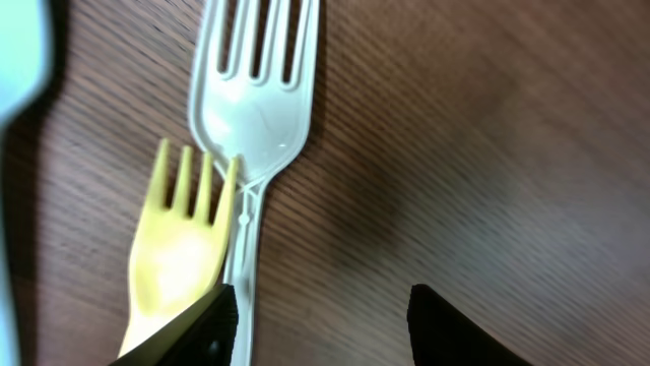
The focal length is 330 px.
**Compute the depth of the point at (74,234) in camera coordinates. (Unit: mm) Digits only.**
95

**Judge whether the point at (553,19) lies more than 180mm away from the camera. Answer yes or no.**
no

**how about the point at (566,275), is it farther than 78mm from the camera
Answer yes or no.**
yes

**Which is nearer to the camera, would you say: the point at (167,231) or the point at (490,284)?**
point at (167,231)

